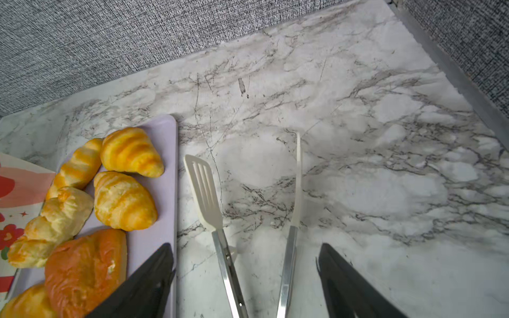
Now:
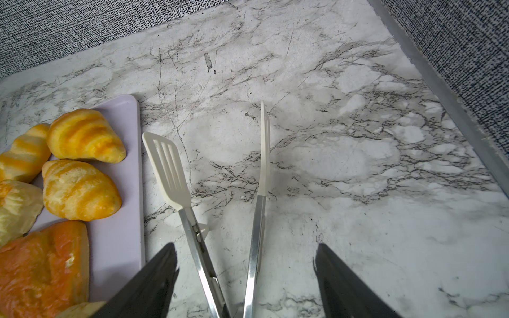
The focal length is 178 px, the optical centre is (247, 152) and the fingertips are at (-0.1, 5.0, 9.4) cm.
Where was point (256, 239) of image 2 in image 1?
[288, 270]
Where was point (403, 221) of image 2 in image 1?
[454, 270]
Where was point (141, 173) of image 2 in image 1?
[176, 189]
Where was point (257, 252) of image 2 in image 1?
[288, 285]
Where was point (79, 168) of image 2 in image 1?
[124, 181]
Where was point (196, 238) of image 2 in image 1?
[227, 261]
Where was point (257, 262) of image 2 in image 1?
[288, 294]
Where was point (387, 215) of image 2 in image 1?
[434, 261]
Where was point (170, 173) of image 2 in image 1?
[205, 194]
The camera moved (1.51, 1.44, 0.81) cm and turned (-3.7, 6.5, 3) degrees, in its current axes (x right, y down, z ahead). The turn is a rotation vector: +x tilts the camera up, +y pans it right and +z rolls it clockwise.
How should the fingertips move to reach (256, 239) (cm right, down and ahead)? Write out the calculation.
Match in image 1: (288, 270)
Lens distortion: small
Corrected for the turn = (288, 270) rotated by (3.7, -6.5, -3) degrees = (271, 250)
Shift in x = 271 − 256 = 15 px
Pixels from centre = 271 − 247 = 24 px
Depth = (focal length × move right − pixels from centre × move ahead) / shift = (178 × 1.51 − 24 × 0.81) / 15 = (268.78 − 19.44) / 15 = 249.34 / 15 = 16.6 cm
Right of the camera ≈ 0.9 cm
Down from the camera ≈ 7.6 cm
Offset = (right, down, depth) − fingertips = (0.9, 7.6, 16.6) − (-0.1, 5.0, 9.4) = (1.0, 2.6, 7.2) cm
Between the fingers? no
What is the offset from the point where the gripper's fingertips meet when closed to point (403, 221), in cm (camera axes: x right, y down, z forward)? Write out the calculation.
Match in image 1: (454, 270)
Lens distortion: small, but non-square pixels can throw off triangulation
Depth by eye ≈ 18.0 cm
Right of the camera ≈ 15.9 cm
Down from the camera ≈ 6.5 cm
Offset = (right, down, depth) − fingertips = (15.9, 6.5, 18.0) − (-0.1, 5.0, 9.4) = (16.0, 1.5, 8.6) cm
Between the fingers? no
